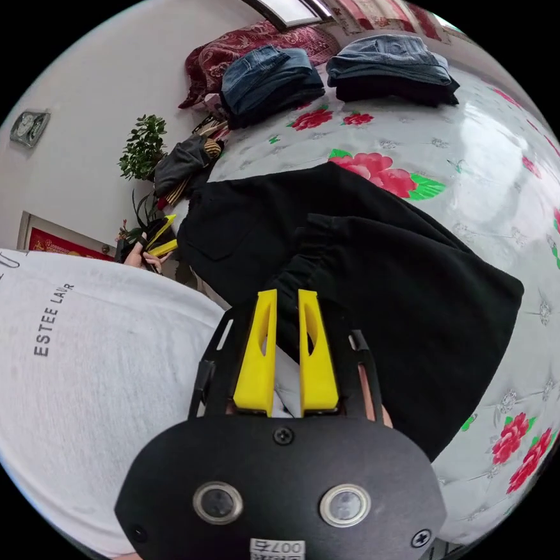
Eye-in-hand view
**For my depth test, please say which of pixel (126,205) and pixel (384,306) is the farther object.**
Pixel (126,205)

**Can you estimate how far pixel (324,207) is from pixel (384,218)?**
Approx. 0.099 m

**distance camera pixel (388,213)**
Approx. 0.216 m

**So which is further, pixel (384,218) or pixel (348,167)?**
Pixel (348,167)

